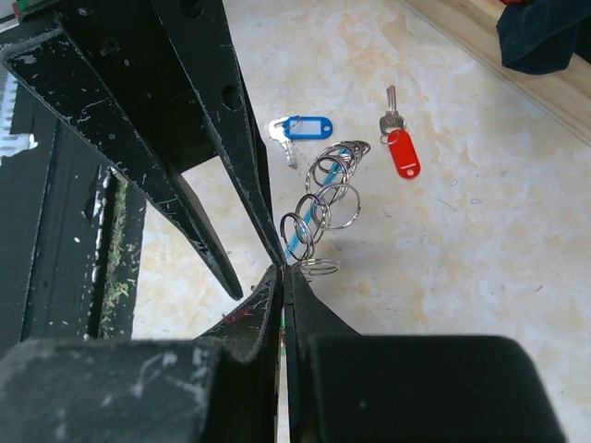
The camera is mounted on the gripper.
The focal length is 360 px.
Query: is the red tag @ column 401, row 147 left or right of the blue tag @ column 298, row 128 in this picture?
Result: right
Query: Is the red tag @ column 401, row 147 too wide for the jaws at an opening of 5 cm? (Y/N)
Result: N
